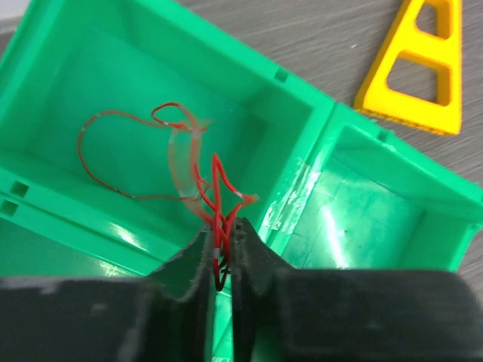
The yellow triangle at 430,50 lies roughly 238 millimeters from the fingertips.
